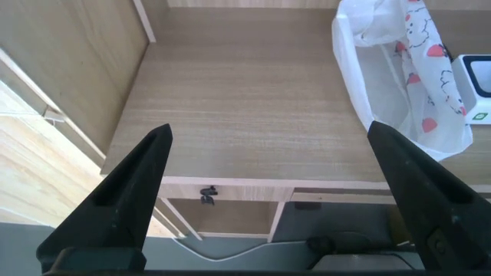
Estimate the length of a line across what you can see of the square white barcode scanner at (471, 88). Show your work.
Actual size ~ 12.4 cm
Edges: (471, 55), (471, 123)
Size in pixels = 123 - 55 = 68 px
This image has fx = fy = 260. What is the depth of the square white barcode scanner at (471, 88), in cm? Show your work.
Depth = focal length * actual size / size in pixels = 260 * 12.4 / 68 = 47.4 cm
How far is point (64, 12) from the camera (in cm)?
34.5
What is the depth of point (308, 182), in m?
0.406
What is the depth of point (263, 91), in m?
0.505
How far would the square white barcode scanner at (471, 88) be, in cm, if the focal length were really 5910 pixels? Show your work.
Depth = focal length * actual size / size in pixels = 5910 * 12.4 / 68 = 1077.7 cm
